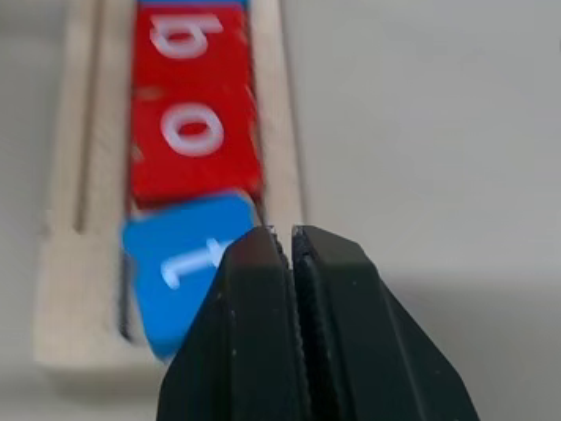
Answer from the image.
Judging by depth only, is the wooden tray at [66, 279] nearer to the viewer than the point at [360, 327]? no
